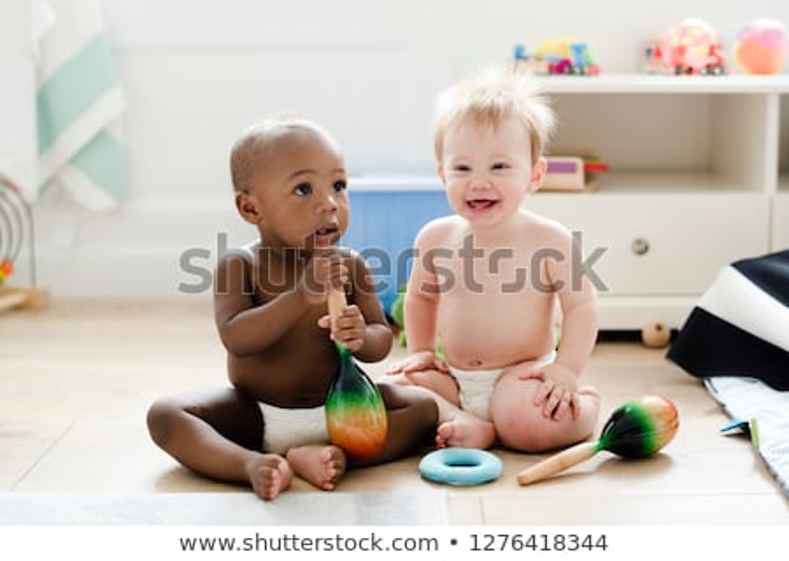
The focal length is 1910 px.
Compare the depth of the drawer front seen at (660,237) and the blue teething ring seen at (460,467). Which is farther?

drawer front

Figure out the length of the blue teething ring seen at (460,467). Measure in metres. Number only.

0.10

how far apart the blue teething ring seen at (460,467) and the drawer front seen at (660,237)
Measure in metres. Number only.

0.80

